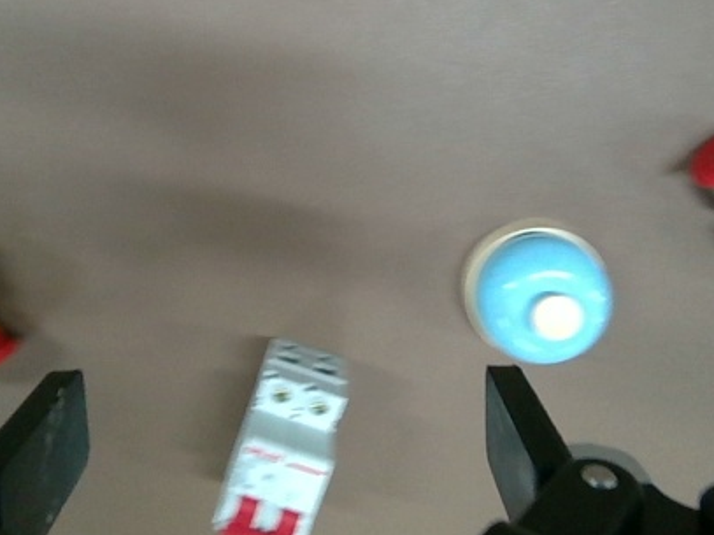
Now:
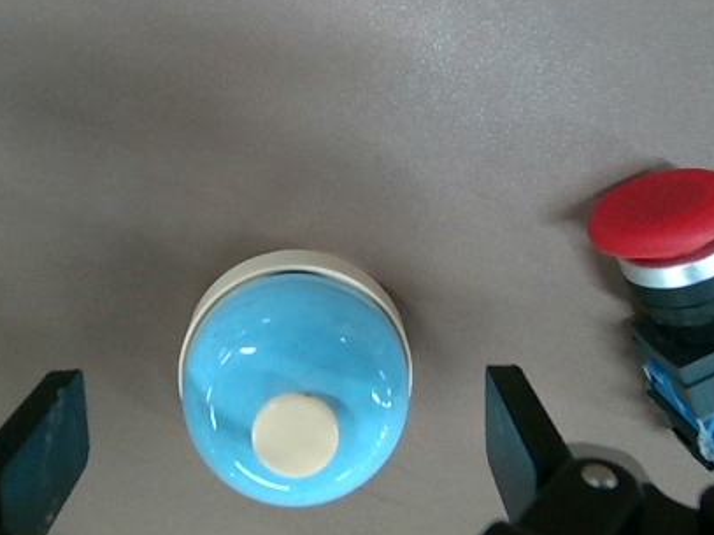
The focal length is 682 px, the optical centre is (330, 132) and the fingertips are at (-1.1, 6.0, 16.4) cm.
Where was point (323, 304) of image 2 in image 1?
[546, 247]
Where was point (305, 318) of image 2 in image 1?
[539, 256]
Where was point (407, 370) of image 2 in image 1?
[605, 271]
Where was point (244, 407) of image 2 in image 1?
[521, 310]
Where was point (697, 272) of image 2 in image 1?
out of view
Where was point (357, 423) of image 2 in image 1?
[587, 304]
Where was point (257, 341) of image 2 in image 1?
[514, 276]
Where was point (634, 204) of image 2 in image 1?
out of view
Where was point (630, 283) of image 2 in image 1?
out of view
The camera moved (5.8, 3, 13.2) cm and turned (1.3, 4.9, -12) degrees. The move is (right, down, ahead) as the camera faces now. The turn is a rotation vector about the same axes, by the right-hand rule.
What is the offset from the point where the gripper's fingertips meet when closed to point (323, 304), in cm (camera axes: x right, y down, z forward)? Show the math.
Same point in image 1: (546, 247)
Lens distortion: small
Corrected for the turn = (546, 247) rotated by (-1.3, -4.9, 12) degrees = (455, 296)
Shift in x = 455 − 323 = 132 px
Pixels from centre = 455 − 330 = 125 px
Depth = (focal length × move right − pixels from centre × move ahead) ÷ shift = (682 × 5.8 − 125 × 13.2) ÷ 132 = (3955.6 − 1650) ÷ 132 = 2305.6 ÷ 132 = 17.5 cm
Right of the camera = (x − centre x) × depth ÷ focal length = (323 − 330) × 17.5 ÷ 682 = -0.2 cm
Down from the camera = (y − centre y) × depth ÷ focal length = (304 − 132) × 17.5 ÷ 682 = 4.4 cm
Offset = (right, down, depth) − fingertips = (-0.2, 4.4, 17.5) − (-1.1, 6.0, 16.4) = (0.9, -1.6, 1.1) cm
Would the fingertips close on that exact spot? maybe
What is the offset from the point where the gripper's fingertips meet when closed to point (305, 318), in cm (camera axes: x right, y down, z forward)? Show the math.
Same point in image 1: (539, 256)
Lens distortion: small
Corrected for the turn = (539, 256) rotated by (-1.3, -4.9, 12) degrees = (447, 303)
Shift in x = 447 − 305 = 142 px
Pixels from centre = 447 − 330 = 117 px
Depth = (focal length × move right − pixels from centre × move ahead) ÷ shift = (682 × 5.8 − 117 × 13.2) ÷ 142 = (3955.6 − 1544.4) ÷ 142 = 2411.2 ÷ 142 = 17.0 cm
Right of the camera = (x − centre x) × depth ÷ focal length = (305 − 330) × 17.0 ÷ 682 = -0.6 cm
Down from the camera = (y − centre y) × depth ÷ focal length = (318 − 132) × 17.0 ÷ 682 = 4.6 cm
Offset = (right, down, depth) − fingertips = (-0.6, 4.6, 17.0) − (-1.1, 6.0, 16.4) = (0.5, -1.4, 0.6) cm
Would the fingertips close on that exact spot? maybe
